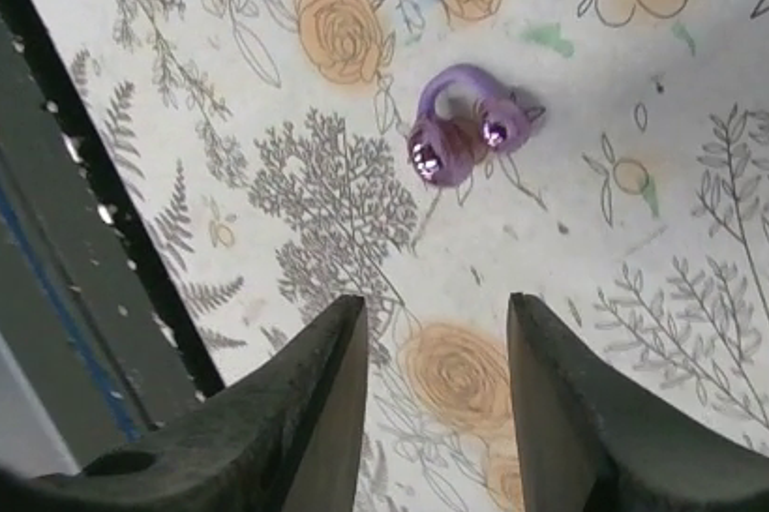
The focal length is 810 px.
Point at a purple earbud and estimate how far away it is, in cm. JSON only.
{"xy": [441, 147], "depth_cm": 19.1}
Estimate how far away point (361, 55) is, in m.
0.208
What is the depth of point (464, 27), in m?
0.189
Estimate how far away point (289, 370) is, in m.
0.104
